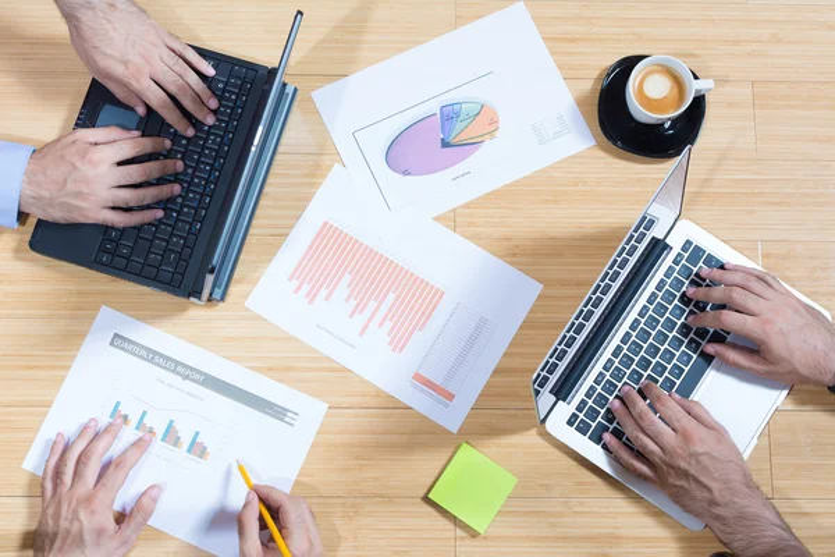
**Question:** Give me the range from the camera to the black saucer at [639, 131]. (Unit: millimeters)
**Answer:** about 1384 mm

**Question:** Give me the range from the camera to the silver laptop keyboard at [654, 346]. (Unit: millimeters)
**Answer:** about 1344 mm

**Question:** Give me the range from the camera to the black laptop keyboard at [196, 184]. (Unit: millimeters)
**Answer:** about 1341 mm

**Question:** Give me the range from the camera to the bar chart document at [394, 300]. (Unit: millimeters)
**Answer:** about 1377 mm

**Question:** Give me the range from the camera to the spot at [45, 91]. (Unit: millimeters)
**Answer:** about 1400 mm

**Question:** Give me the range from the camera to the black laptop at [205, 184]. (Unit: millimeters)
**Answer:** about 1342 mm

